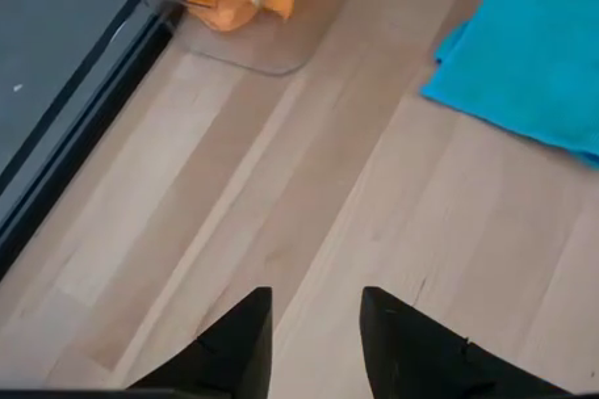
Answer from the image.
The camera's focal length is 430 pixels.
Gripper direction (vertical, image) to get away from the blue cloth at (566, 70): down.
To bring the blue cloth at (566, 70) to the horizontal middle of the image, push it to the left.
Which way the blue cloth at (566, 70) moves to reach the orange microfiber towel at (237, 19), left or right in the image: left.
